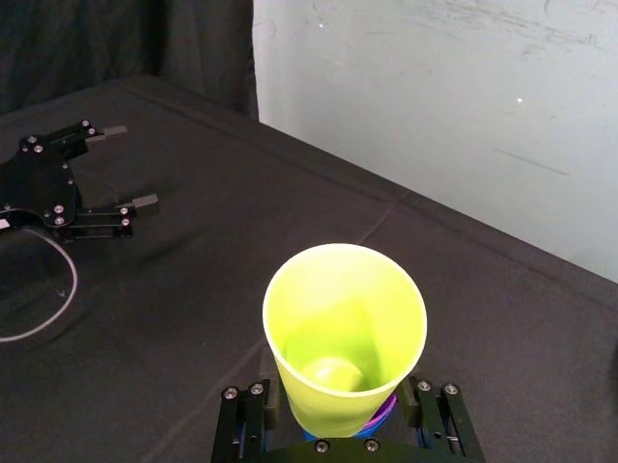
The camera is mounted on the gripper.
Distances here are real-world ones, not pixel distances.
| range pixel [372, 367] to pixel [39, 41] | 715 mm |
| spatial distance pixel [46, 428] to pixel [401, 433] | 258 mm |
| viewer distance to pixel [46, 428] | 274 mm |
| pixel [39, 41] distance to camera | 590 mm |
